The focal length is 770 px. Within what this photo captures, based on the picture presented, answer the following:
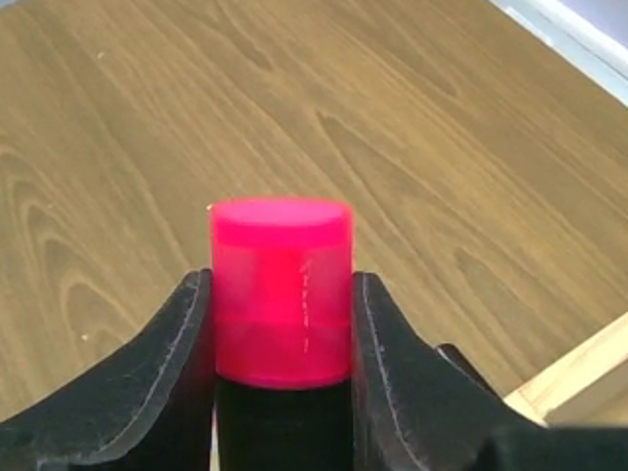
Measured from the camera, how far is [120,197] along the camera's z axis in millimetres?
429

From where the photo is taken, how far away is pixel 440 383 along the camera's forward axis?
0.303 feet

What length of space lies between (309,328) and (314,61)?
14.58 inches

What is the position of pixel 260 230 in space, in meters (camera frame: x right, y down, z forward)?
(-0.009, -0.001, 0.129)

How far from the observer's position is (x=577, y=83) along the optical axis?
1.469ft

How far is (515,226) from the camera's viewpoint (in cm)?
39.5

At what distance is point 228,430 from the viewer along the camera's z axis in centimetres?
13.6

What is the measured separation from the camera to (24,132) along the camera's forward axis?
0.466 metres

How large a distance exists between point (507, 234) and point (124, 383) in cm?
32.2

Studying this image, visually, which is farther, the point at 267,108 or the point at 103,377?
the point at 267,108

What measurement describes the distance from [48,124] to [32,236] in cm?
8.4

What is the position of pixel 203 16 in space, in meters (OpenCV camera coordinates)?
(-0.075, -0.148, 0.514)

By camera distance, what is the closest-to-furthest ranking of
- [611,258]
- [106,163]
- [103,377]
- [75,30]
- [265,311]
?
[103,377]
[265,311]
[611,258]
[106,163]
[75,30]

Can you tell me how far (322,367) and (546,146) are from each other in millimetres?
326

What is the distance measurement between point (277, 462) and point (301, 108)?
0.342 metres

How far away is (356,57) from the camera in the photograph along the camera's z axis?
0.477 meters

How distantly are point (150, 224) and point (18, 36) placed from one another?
202 millimetres

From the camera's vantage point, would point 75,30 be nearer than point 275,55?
No

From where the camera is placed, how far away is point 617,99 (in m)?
0.441

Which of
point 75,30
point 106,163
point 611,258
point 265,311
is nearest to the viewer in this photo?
point 265,311

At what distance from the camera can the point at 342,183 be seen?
16.58 inches

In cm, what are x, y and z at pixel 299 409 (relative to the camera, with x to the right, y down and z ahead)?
(-0.2, 2.9, 13.2)
